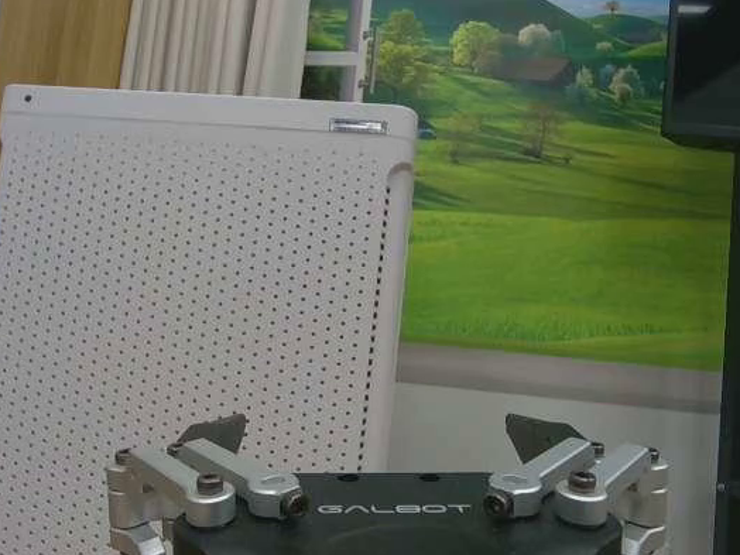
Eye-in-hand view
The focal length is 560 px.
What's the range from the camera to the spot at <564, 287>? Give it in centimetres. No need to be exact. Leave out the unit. 116
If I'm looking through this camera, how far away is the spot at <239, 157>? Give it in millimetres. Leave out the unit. 695
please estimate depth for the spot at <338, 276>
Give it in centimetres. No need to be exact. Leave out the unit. 67
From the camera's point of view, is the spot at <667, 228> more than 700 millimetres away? yes
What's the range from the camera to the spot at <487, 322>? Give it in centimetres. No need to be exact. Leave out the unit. 116
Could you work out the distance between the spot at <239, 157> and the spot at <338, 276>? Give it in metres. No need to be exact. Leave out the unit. 0.20
